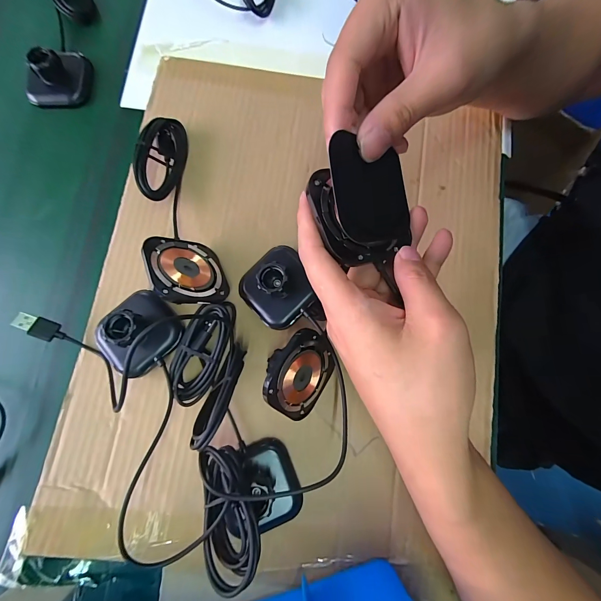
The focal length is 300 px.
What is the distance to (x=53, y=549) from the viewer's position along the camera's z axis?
8.33 inches

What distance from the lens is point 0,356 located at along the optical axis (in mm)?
267

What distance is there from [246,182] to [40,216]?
0.216 meters

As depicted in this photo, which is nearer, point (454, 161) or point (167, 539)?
point (167, 539)

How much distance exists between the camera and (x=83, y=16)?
30.7 cm

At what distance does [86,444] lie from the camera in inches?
9.11

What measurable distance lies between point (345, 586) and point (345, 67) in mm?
312

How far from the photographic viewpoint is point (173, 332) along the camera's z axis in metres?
0.241

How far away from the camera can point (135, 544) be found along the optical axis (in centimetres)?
21.7

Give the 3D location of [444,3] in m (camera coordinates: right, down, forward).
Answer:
(0.066, -0.137, 0.138)

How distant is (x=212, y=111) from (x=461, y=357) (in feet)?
0.985

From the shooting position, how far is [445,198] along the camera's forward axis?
0.278 meters

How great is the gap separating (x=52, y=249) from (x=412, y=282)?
339 millimetres

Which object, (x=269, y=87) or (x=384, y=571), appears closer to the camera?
(x=384, y=571)

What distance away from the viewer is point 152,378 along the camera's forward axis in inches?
9.59

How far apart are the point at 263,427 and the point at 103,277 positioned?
0.184 meters

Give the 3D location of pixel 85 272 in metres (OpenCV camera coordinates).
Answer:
(-0.215, -0.028, 0.300)

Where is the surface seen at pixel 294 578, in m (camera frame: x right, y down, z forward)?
(-0.004, 0.205, 0.221)

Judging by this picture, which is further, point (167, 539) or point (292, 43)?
point (292, 43)

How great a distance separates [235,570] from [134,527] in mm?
95

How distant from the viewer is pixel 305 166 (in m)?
0.279
